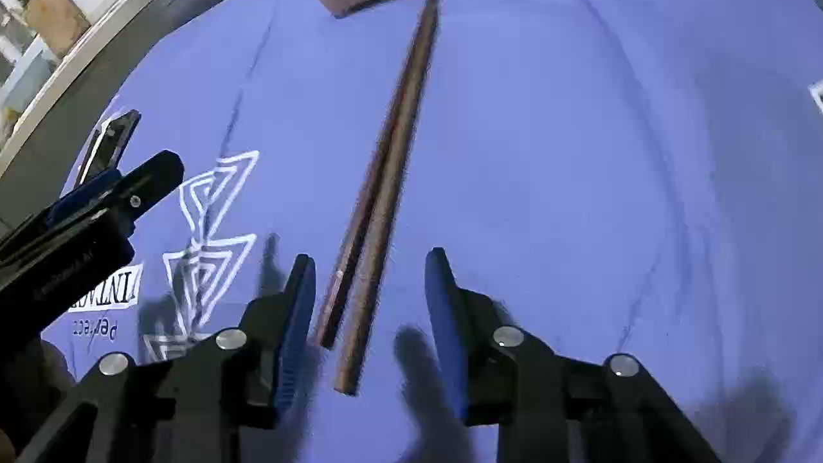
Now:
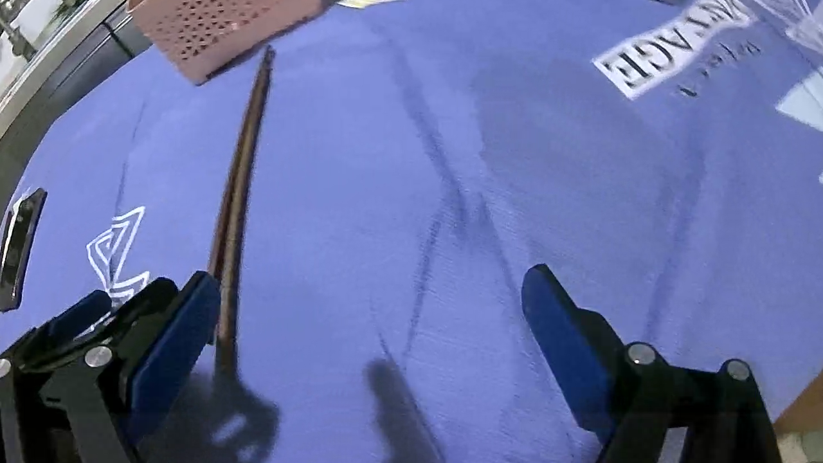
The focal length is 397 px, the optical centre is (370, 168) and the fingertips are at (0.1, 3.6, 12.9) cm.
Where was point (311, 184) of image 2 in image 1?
[496, 165]
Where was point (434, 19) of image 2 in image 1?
out of view
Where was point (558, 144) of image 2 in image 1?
[781, 183]
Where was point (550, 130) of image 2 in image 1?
[774, 163]
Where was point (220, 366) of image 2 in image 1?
[338, 378]
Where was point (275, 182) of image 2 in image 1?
[445, 153]
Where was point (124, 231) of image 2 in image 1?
[229, 177]
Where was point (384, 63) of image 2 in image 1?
[585, 29]
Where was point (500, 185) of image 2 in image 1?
[726, 222]
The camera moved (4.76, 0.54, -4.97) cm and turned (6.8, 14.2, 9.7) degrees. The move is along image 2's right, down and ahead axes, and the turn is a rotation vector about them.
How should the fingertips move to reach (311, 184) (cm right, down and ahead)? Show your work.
Match in image 1: (496, 165)
Lens distortion: small
With the camera's turn undone = (496, 165) rotated by (-6.8, -14.2, -9.7) degrees = (396, 199)
Disparity in x = 396 − 311 = 85 px
Pixels from centre = 396 − 370 = 26 px
Depth = (focal length × move right − pixels from centre × move ahead) / disparity = (397 × 4.76 − 26 × (-4.97)) / 85 = (1889.72 − (-129.22)) / 85 = 2018.94 / 85 = 23.8 cm
Right of the camera = (x − centre x) × depth / focal length = (311 − 370) × 23.8 / 397 = -3.5 cm
Down from the camera = (y − centre y) × depth / focal length = (184 − 168) × 23.8 / 397 = 1.0 cm
From the fingertips = (right, down, depth) − fingertips = (-3.5, 1.0, 23.8) − (0.1, 3.6, 12.9) = (-3.6, -2.6, 10.9) cm
Between the fingers? no
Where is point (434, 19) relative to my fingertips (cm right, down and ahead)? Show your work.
Match in image 1: out of view, so can't triangulate
Estimated depth ≈ 27.6 cm
Right of the camera ≈ 4.7 cm
Down from the camera ≈ -11.0 cm
From the fingertips = (right, down, depth) − fingertips = (4.7, -11.0, 27.6) − (0.1, 3.6, 12.9) = (4.6, -14.6, 14.7) cm
Between the fingers? no
